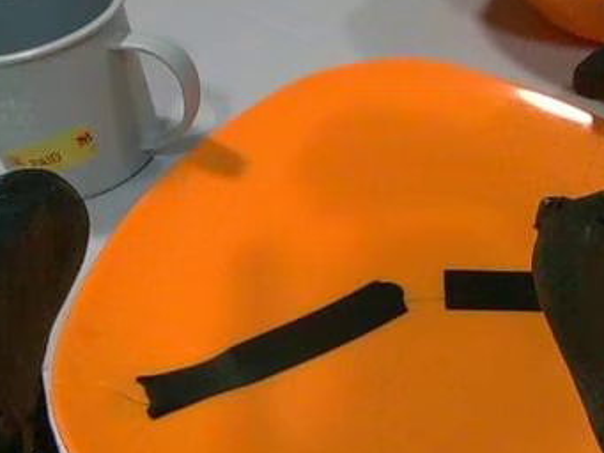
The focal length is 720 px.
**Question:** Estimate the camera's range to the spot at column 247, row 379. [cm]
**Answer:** The camera is 22.9 centimetres from the spot at column 247, row 379.

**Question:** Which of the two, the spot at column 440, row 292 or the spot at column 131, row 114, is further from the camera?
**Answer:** The spot at column 131, row 114 is further.

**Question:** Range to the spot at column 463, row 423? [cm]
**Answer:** Maybe 21.0 centimetres.

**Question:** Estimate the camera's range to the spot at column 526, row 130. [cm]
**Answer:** Somewhere near 29.4 centimetres.

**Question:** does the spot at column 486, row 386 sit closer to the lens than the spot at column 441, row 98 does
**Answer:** Yes.

